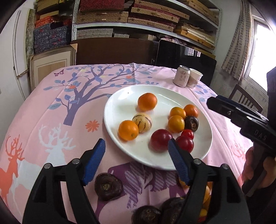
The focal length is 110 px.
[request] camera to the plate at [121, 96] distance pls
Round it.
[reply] Roughly 26 cm.
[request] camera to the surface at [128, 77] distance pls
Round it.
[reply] Roughly 43 cm.
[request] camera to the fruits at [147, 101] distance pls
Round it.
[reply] Roughly 24 cm.
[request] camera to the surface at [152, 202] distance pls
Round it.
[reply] Roughly 12 cm.
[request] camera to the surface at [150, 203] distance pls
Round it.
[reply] Roughly 12 cm.
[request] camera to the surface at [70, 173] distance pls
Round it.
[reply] Roughly 6 cm.
